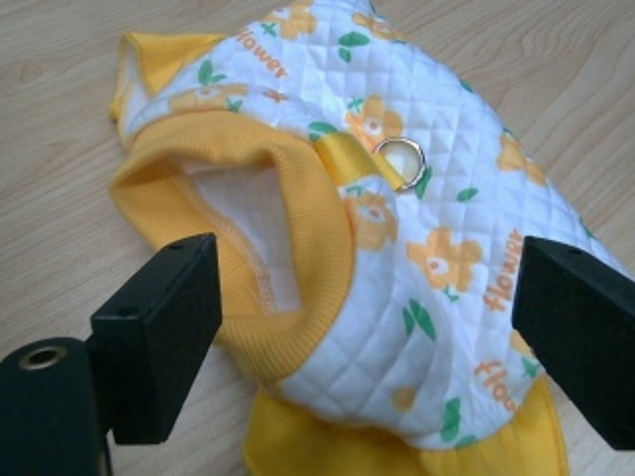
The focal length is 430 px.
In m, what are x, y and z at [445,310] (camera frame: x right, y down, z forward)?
(0.044, 0.025, 0.146)

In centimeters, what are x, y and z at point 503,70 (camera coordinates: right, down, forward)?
(10.5, -9.5, 24.1)

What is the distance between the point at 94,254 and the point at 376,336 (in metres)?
0.124

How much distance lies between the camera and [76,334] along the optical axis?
0.522 ft

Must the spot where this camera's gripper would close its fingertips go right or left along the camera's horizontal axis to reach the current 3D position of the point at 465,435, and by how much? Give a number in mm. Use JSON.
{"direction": "right", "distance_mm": 30}

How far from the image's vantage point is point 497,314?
145 mm

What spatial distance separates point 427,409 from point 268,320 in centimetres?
5.1

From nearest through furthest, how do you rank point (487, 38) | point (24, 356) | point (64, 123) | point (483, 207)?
point (24, 356), point (483, 207), point (64, 123), point (487, 38)

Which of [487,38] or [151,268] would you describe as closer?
[151,268]

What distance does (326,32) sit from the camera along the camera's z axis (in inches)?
7.73

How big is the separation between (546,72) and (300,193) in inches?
7.37

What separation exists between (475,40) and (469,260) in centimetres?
16.2

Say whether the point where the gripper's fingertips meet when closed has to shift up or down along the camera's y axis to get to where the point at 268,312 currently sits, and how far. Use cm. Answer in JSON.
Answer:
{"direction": "down", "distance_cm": 1.9}

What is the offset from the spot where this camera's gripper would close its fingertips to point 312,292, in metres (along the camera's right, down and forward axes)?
(-0.013, 0.008, 0.011)

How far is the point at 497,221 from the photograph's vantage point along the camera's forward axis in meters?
0.157

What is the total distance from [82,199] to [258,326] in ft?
0.386

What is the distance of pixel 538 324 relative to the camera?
0.282 feet

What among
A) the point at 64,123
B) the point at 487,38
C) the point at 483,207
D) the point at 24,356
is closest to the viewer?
the point at 24,356

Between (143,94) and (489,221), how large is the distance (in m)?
0.164

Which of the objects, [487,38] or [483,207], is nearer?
[483,207]

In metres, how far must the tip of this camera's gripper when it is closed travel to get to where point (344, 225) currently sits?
0.024

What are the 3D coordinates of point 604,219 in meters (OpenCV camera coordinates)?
(0.130, -0.008, 0.191)

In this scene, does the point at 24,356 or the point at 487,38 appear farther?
the point at 487,38

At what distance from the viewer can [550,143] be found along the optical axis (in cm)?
21.4

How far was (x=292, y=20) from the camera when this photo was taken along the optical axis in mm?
198

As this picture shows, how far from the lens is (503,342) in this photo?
5.47 inches

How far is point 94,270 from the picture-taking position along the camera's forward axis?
0.172 metres
